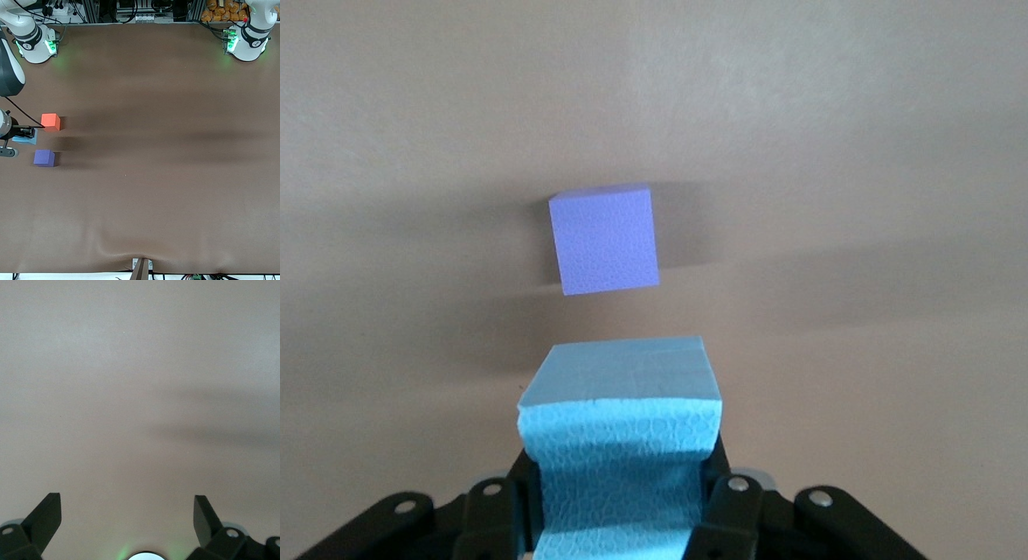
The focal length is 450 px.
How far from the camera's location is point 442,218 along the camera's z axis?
1.057 feet

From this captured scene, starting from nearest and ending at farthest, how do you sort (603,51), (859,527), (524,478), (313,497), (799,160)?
(859,527), (524,478), (603,51), (799,160), (313,497)

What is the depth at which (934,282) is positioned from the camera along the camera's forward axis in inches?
13.95

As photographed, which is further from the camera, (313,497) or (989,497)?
(989,497)

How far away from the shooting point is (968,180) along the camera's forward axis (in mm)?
330

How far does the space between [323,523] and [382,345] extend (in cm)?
19.2

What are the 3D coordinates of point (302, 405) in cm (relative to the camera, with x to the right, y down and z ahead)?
(-28.7, 10.0, 36.3)

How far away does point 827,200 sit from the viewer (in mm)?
330

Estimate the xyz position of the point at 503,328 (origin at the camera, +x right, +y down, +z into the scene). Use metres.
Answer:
(-0.119, 0.036, 0.350)

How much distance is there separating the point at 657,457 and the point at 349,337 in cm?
31.5

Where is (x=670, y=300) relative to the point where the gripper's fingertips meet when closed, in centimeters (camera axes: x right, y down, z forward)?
(2.1, -4.5, 18.5)

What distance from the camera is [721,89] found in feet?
0.996

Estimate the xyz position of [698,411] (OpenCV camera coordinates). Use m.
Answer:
(0.013, 0.040, 0.138)

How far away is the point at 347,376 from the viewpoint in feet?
1.170

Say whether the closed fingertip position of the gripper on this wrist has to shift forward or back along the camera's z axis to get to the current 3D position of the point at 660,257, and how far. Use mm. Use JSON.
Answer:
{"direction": "forward", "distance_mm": 174}

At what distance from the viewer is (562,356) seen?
0.602 feet

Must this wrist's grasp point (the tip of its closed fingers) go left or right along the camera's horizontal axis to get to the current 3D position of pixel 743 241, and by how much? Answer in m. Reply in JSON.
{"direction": "right", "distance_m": 0.075}

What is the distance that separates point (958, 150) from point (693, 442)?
1.024 ft

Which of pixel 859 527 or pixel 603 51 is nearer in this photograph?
pixel 859 527

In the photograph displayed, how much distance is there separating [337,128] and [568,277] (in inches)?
7.54

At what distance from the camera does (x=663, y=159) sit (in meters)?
0.316

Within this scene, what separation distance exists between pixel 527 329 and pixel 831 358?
246mm

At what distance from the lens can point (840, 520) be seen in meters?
0.099

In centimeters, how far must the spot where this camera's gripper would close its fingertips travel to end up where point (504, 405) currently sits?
24.1

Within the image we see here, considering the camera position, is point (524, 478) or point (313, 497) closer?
point (524, 478)

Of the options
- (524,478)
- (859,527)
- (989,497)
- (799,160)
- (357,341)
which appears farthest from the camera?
(989,497)
